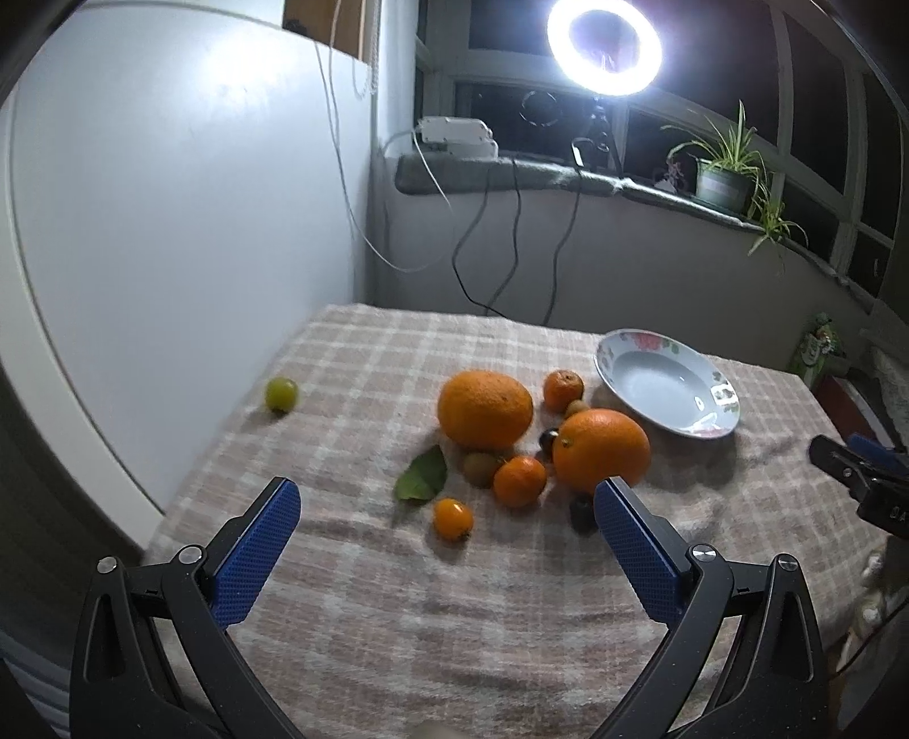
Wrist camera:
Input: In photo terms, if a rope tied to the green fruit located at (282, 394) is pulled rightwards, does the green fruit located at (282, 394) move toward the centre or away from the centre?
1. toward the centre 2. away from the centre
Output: 1.
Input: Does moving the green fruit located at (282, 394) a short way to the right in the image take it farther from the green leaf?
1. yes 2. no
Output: 2.
